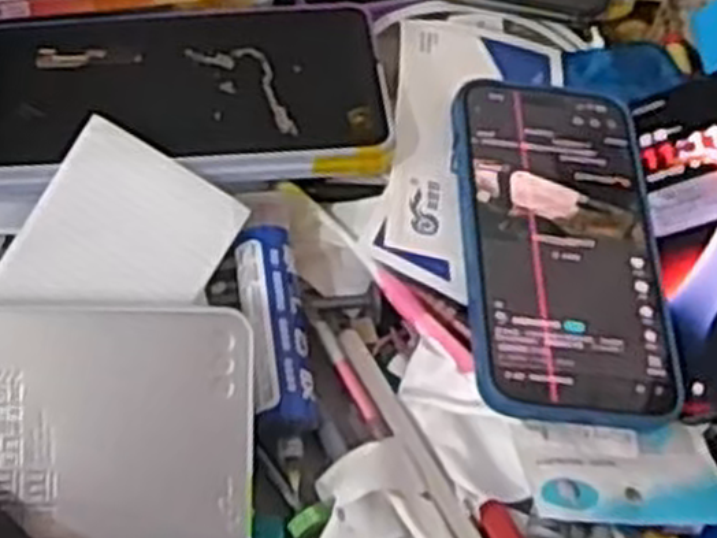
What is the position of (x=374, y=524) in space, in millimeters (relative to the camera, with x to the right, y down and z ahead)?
(4, 101, 434)

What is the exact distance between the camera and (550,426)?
1.470 feet

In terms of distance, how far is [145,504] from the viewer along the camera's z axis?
41.6 cm

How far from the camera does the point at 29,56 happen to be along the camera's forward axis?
50.5 centimetres

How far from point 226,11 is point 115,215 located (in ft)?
0.44

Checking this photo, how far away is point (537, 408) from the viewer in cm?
44.5

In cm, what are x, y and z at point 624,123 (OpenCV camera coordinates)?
(11.5, -6.5, 53.0)

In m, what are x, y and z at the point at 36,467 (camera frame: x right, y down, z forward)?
(-0.127, 0.078, 0.408)

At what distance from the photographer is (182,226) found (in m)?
0.46

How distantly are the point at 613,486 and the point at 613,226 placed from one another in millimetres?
118

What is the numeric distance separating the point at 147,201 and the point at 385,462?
0.15 m

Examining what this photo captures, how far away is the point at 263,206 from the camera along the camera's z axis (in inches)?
19.42

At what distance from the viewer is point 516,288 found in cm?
47.0

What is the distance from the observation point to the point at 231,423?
1.369 ft

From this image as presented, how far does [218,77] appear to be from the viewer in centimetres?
51.0
